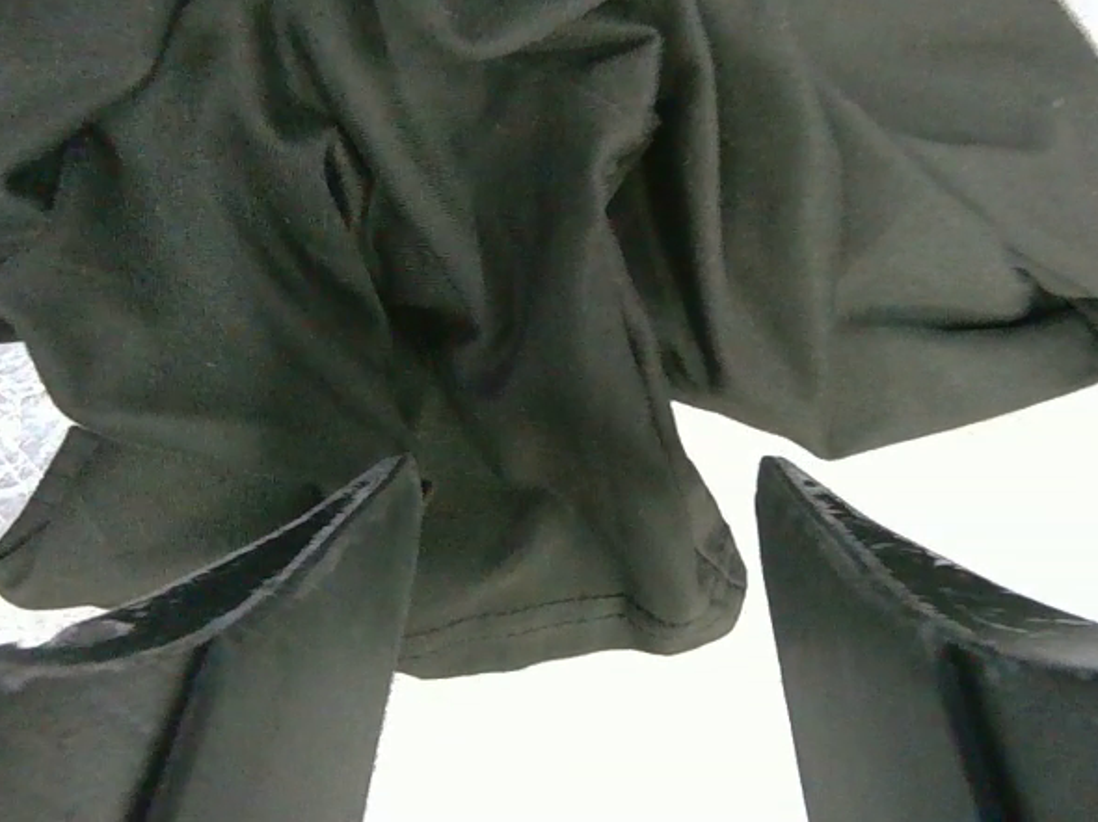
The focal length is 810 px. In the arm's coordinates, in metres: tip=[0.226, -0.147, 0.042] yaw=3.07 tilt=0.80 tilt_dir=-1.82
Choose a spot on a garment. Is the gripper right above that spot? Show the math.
Garment: at (378, 194)
Spot straight below the gripper: (586, 478)
Gap right in the picture: about -0.036 m
Gap up in the picture: about 0.052 m
Picture right, in the arm's axes = (cos(yaw), sin(yaw)) = (cos(3.07), sin(3.07)) = (-0.997, 0.072)
Picture up, in the arm's axes = (-sin(yaw), cos(yaw)) = (-0.072, -0.997)
Move = gap right * picture right + gap up * picture up = -0.036 * (-0.997, 0.072) + 0.052 * (-0.072, -0.997) = (0.032, -0.054) m
Target = tip + move = (0.226, -0.147) + (0.032, -0.054) = (0.258, -0.201) m
Distance to move = sqrt(0.032^2 + (-0.054)^2) = 0.063 m
Lined up (within 0.02 m)? 0.063 >= 0.02, so no
